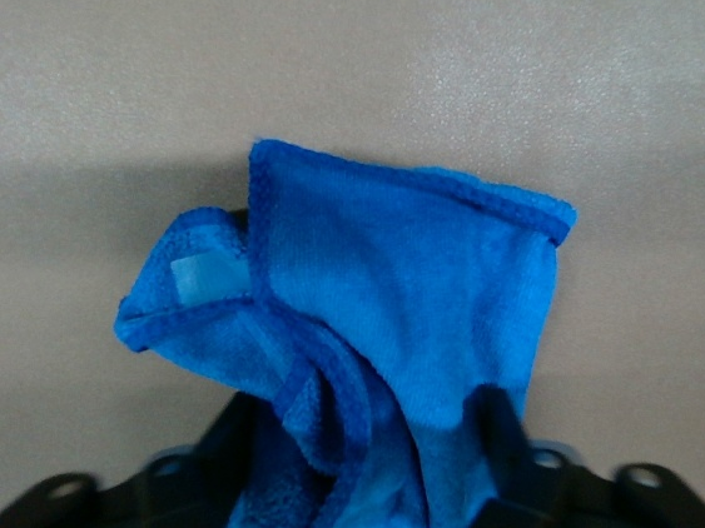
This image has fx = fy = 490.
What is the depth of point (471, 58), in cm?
13.7
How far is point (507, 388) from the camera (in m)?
0.131
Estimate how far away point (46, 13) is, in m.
0.133
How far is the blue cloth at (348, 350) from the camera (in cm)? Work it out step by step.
True size ≈ 10.8 cm
Edge pixels: (131, 294), (523, 396)
Size in pixels = √((523 − 131)² + (396 − 294)²) = 405 px
Distance from the camera = focal length × true size / size in pixels = 490 × 10.8 / 405 = 13.1 cm
